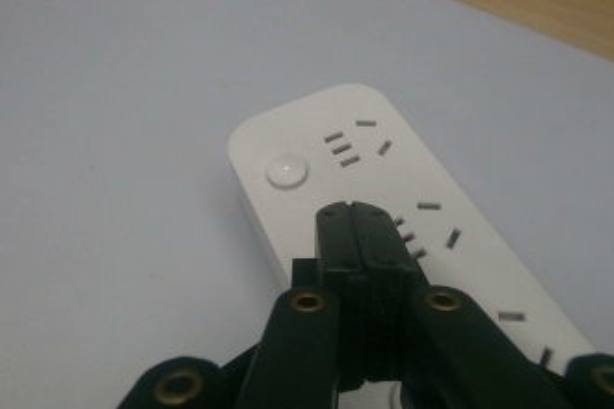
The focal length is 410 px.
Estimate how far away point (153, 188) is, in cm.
18.7
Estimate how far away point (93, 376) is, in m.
0.14
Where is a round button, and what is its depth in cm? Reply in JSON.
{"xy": [287, 168], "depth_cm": 14.7}
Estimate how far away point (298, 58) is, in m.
0.23
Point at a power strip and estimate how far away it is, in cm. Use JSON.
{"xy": [330, 149], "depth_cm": 15.2}
